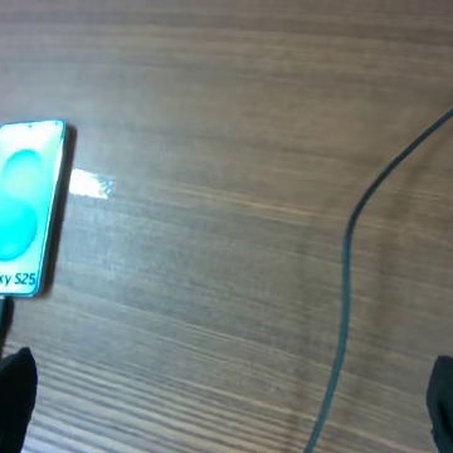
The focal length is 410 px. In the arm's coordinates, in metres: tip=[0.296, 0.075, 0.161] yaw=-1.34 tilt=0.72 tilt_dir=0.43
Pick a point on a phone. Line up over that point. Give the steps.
Phone: at (8, 258)
Going straight down, the gripper lands at: (281, 354)
Error right in the picture ≈ -0.206 m
Error up in the picture ≈ 0.067 m
Picture right, in the arm's axes = (cos(yaw), sin(yaw)) = (cos(-1.34), sin(-1.34)) = (0.229, -0.973)
Picture up, in the arm's axes = (-sin(yaw), cos(yaw)) = (0.973, 0.229)
Move = error right × picture right + error up × picture up = -0.206 × (0.229, -0.973) + 0.067 × (0.973, 0.229) = (0.018, 0.216) m
New position = tip + move = (0.296, 0.075) + (0.018, 0.216) = (0.314, 0.291) m
Distance to move = √(0.018² + 0.216²) = 0.217 m
Lined up already (within 0.02 m)? 0.217 ≥ 0.02, so no
